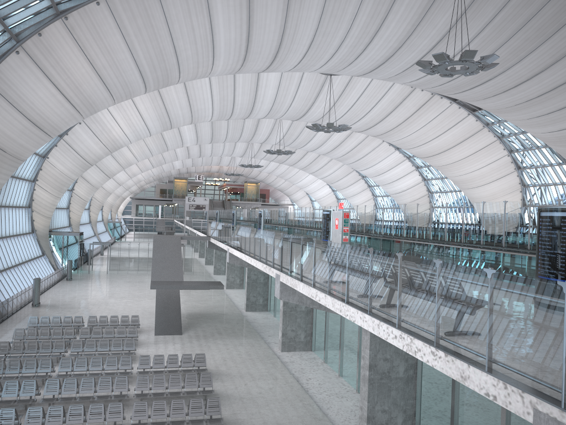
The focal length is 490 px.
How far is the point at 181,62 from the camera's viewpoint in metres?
28.1

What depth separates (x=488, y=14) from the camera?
2801 cm

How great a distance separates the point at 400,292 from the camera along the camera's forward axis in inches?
269

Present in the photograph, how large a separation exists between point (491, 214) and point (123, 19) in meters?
19.1

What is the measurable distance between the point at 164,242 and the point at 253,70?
12831 mm

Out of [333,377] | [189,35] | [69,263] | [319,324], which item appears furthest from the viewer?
[69,263]

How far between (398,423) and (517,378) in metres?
10.9

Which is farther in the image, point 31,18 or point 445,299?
point 31,18

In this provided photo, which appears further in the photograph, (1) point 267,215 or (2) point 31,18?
(1) point 267,215

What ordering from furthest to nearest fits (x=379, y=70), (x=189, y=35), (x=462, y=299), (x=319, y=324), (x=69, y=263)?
(x=69, y=263) > (x=379, y=70) > (x=189, y=35) > (x=319, y=324) > (x=462, y=299)

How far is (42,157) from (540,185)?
4734 centimetres

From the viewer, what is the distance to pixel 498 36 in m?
29.5

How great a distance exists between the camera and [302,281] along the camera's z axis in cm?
1139

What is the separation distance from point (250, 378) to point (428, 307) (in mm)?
14772

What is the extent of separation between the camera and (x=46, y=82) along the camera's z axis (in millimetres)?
24571

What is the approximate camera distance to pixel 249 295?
33.6m

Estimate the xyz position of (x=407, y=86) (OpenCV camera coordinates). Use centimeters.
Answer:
(1148, -1164, 4536)

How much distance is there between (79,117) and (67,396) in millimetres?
17436

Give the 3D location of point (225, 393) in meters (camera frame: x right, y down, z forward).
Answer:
(-2.08, 6.56, 17.83)

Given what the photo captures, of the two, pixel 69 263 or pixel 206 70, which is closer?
pixel 206 70

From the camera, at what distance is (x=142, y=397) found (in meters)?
16.1

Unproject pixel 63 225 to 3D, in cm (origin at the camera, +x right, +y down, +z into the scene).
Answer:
(-2566, 152, 5724)

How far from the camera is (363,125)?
5191cm
